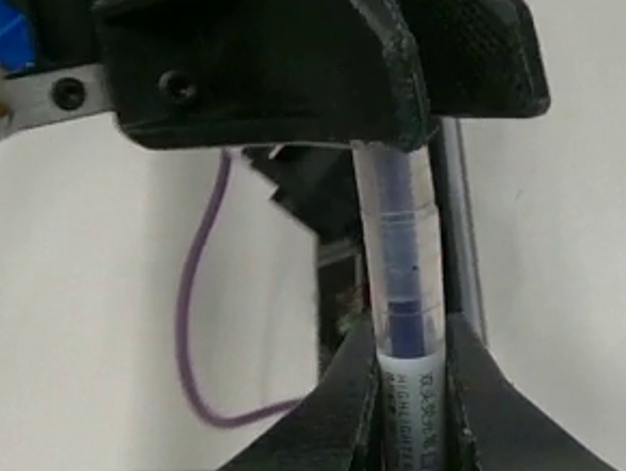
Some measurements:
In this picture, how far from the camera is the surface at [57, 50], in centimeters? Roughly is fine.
16 centimeters
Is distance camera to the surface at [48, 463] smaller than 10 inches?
no
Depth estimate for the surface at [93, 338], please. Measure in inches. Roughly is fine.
29 inches
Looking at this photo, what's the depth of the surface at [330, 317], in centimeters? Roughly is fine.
60 centimeters
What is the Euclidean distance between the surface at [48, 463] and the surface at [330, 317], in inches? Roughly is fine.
11 inches
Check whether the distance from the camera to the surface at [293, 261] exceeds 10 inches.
yes
